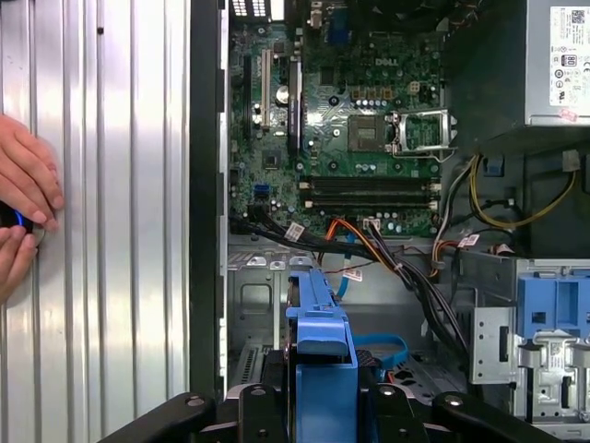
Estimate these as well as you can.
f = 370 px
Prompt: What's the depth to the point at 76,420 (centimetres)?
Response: 44.1 centimetres.

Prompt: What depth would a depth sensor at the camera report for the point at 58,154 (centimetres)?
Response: 43.7 centimetres.

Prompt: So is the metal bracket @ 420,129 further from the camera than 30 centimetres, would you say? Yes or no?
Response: Yes.

